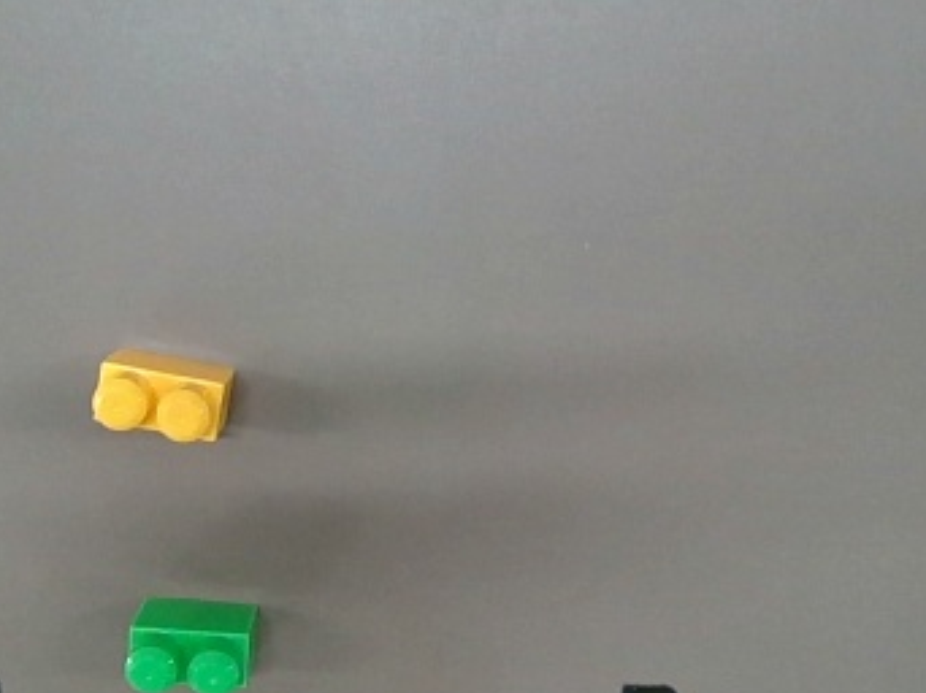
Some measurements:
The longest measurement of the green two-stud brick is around 6.6 centimetres.
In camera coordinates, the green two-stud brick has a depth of 54.7 centimetres.
